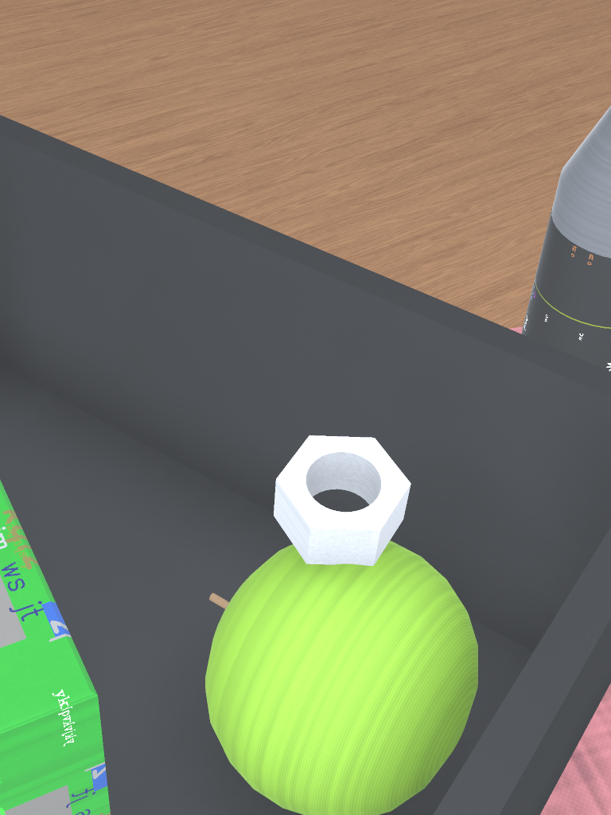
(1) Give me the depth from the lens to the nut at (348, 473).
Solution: Roughly 31.8 centimeters
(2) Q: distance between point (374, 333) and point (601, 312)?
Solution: Roughly 11.8 centimeters
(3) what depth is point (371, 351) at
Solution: Roughly 35.2 centimeters
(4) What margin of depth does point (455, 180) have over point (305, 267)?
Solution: Roughly 162.2 centimeters
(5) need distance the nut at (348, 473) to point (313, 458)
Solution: Roughly 1.4 centimeters
